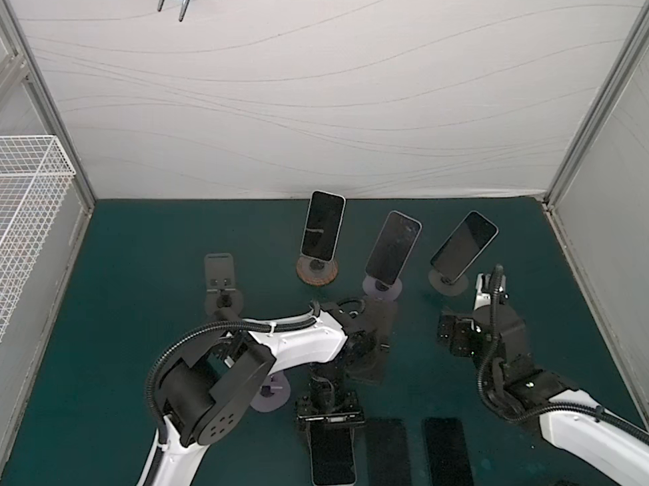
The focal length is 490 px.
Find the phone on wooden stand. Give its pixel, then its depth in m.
(328, 209), 1.021 m
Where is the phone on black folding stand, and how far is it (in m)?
(452, 478), 0.816 m
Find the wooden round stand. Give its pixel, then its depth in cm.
(315, 273), 110.1 cm
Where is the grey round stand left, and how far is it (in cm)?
(223, 302), 105.8 cm
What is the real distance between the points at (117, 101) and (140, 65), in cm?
10.1
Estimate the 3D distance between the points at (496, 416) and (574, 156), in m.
0.79
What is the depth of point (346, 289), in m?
1.08
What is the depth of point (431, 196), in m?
1.27
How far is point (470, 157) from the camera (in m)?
1.19
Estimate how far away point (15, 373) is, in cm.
95.2
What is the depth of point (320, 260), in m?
1.06
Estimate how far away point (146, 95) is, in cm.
104.2
